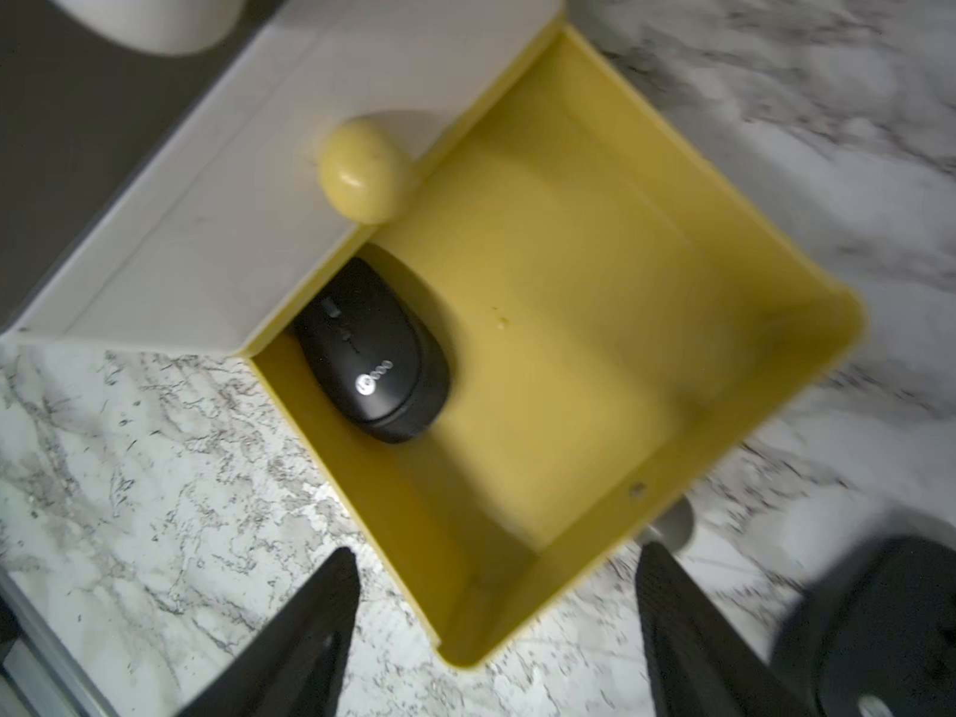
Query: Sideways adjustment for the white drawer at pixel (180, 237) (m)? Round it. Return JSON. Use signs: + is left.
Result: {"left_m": 0.08}
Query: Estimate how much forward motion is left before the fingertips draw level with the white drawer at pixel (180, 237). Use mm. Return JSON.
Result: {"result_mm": 43}
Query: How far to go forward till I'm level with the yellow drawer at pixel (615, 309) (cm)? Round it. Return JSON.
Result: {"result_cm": 13}
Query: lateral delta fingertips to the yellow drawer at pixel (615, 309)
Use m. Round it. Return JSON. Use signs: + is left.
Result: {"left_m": -0.06}
